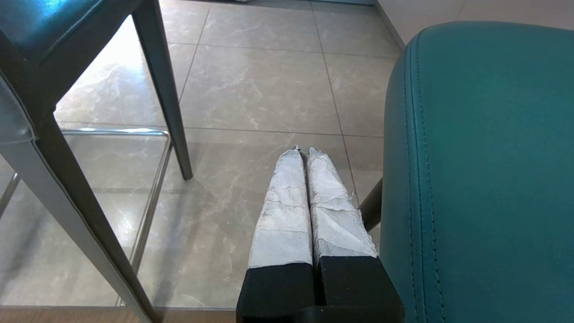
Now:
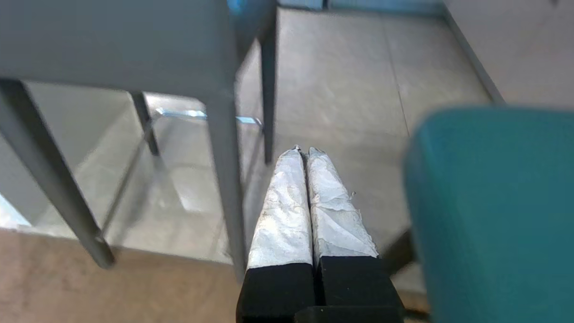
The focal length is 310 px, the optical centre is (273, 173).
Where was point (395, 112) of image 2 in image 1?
[327, 108]
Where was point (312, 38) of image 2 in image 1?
[239, 33]
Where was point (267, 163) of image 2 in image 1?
[186, 179]
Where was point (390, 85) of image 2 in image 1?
[322, 79]
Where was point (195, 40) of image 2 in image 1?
out of view
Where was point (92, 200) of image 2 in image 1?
out of view
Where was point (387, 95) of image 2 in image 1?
[319, 90]
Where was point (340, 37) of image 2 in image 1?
[270, 30]
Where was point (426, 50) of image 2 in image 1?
[358, 40]
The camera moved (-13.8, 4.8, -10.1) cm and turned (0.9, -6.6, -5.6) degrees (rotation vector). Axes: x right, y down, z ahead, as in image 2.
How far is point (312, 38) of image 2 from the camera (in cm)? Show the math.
In image 1: (239, 33)
Lens distortion: small
Corrected for the turn = (239, 33) rotated by (-0.9, 6.6, 5.6) degrees = (288, 38)
Disparity in x = 288 - 312 = -24 px
Pixels from centre = 288 - 273 = 15 px
Depth = (focal length * move right - pixels from centre * move ahead) / disparity = (310 * (-13.8) - 15 * (-10.1)) / (-24) = (-4278 - (-151.5)) / (-24) = -4126.5 / (-24) = 171.9 cm
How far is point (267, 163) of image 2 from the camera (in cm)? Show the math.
In image 1: (186, 179)
Lens distortion: small
Corrected for the turn = (186, 179) rotated by (-0.9, 6.6, 5.6) degrees = (223, 177)
Disparity in x = 223 - 267 = -44 px
Pixels from centre = 223 - 273 = -50 px
Depth = (focal length * move right - pixels from centre * move ahead) / disparity = (310 * (-13.8) - (-50) * (-10.1)) / (-44) = (-4278 - 505) / (-44) = -4783 / (-44) = 108.7 cm
